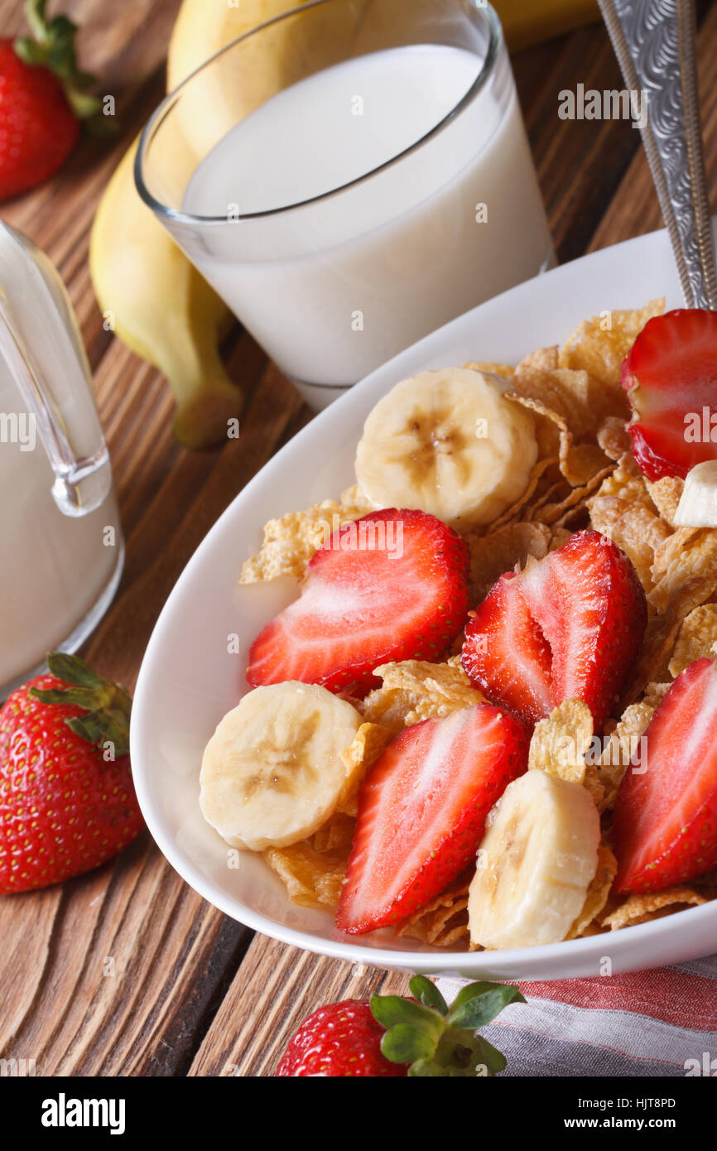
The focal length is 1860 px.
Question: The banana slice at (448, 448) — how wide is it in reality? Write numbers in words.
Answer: three centimetres

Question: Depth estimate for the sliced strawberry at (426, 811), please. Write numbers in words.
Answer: twenty-nine centimetres

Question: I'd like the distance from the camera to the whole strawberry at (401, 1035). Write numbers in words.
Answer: twenty-seven centimetres

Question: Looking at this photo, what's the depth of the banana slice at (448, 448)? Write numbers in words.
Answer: thirty-four centimetres

